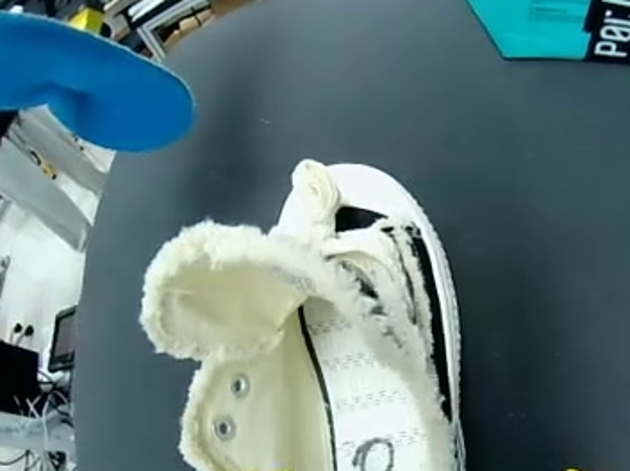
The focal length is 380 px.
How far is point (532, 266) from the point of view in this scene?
20.2cm

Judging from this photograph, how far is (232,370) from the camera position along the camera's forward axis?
0.447 feet

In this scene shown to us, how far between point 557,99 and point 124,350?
1.403 ft

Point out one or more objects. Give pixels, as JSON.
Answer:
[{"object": "insole", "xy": [50, 84]}]

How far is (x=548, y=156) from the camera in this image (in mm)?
239

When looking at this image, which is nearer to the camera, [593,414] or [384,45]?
[593,414]

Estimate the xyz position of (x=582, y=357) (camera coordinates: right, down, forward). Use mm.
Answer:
(150, 64, 164)

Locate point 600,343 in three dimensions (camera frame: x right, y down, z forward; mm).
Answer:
(163, 56, 164)

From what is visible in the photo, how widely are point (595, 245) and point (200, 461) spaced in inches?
9.89

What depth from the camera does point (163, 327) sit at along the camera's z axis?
0.113 meters

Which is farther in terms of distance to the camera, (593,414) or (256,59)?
(256,59)

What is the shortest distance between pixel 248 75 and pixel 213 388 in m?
0.380

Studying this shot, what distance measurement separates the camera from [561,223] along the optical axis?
0.209m

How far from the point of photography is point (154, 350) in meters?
0.272

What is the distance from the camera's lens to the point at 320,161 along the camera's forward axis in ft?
0.985

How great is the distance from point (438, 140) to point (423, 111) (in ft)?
0.123

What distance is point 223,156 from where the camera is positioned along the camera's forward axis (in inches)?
13.76

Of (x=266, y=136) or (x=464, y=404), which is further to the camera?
(x=266, y=136)
